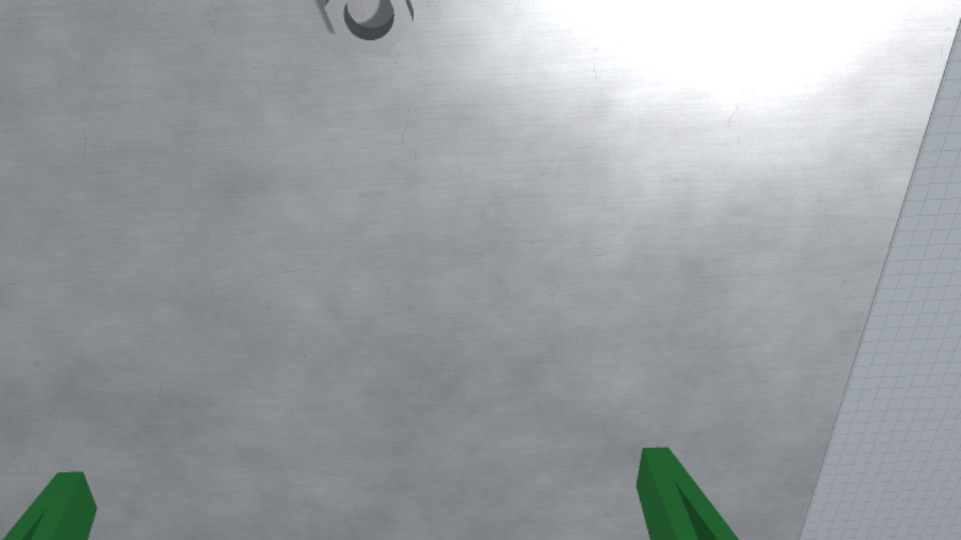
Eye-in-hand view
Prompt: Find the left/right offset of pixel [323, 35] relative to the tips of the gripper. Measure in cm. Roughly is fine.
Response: left 3cm

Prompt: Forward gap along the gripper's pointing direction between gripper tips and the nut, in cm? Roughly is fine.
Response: 27cm

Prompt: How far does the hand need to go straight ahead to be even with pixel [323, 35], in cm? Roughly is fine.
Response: 28cm

